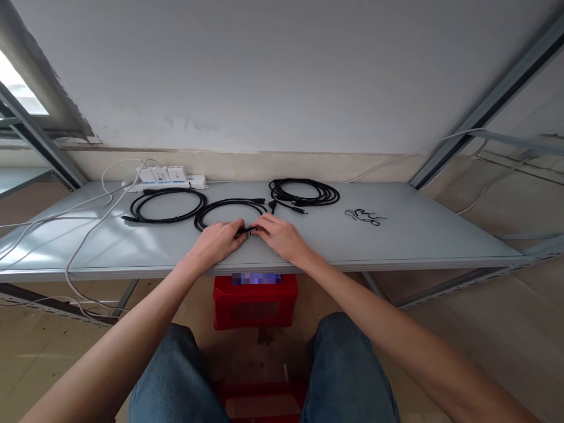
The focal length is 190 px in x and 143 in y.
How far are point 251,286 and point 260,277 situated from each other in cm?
5.3

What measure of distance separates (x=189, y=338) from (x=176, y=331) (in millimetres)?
42

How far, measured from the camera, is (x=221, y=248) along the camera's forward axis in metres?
0.324

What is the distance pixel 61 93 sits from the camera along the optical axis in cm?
36.2

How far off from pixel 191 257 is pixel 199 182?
0.337 m

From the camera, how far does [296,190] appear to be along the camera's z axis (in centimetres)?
58.8

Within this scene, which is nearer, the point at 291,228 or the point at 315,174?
the point at 291,228

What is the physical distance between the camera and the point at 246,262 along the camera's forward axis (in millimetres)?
333

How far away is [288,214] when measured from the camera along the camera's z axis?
481 mm

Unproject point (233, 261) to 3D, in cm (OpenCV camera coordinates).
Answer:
(-9.0, 12.1, 33.2)

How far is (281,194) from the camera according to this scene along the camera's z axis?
0.531 meters

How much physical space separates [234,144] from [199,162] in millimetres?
129

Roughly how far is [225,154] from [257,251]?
40.5 cm

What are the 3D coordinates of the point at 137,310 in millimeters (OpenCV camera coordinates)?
(-186, 168, 218)

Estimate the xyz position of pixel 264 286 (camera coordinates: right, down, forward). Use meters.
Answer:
(-0.061, 0.326, 0.614)

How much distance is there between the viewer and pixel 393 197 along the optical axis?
2.070 ft

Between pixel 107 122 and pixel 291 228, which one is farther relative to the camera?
pixel 107 122

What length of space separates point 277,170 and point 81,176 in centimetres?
60.1

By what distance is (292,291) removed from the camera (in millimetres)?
648

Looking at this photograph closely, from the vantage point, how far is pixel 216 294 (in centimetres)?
58.4
